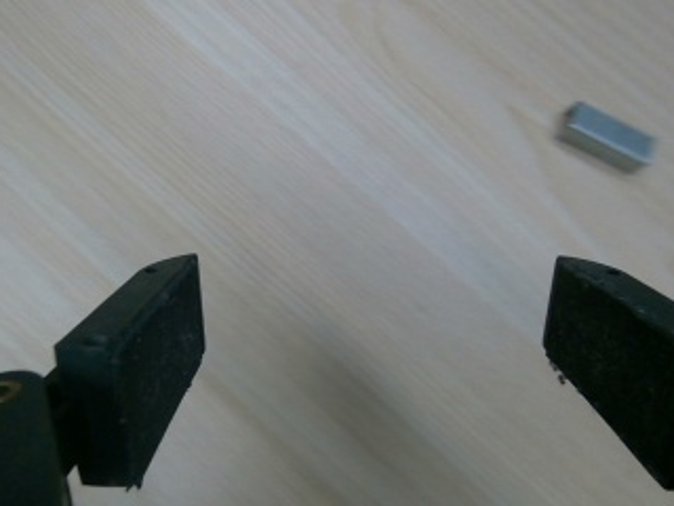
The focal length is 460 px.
The distance between the lens and the small grey metal block located at (607, 138) is 174 mm.
As the crow flies, point (508, 60) to the small grey metal block located at (607, 138) is 50 mm.
distance from point (150, 171) to point (510, 203) is roughly 131 mm
From the lens, point (150, 171) is about 157 mm away.
The estimated depth of point (87, 452) from the camera is 64 mm.
In camera coordinates, point (510, 203) has a depth of 173 mm.
By my estimate, point (508, 60) is 187 mm from the camera.
Weighing point (152, 336) against point (517, 441) for camera distance, the nearer is point (152, 336).
